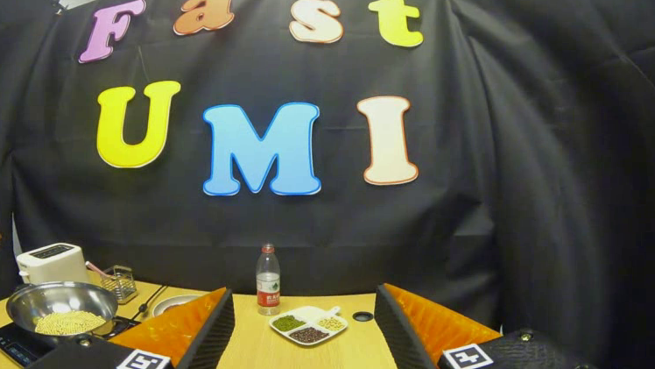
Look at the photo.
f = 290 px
pixel (x=295, y=209) depth (from camera): 809 mm.
farther-by pixel (x=411, y=3) vs pixel (x=142, y=232): 123 mm.
distance from pixel (x=411, y=3) to pixel (x=522, y=248): 1062 mm.
pixel (x=522, y=248) depth value: 609 mm.
pixel (x=488, y=237) depth value: 735 mm.
pixel (x=190, y=137) range from camera: 777 mm.
pixel (x=472, y=130) z-depth: 782 mm.
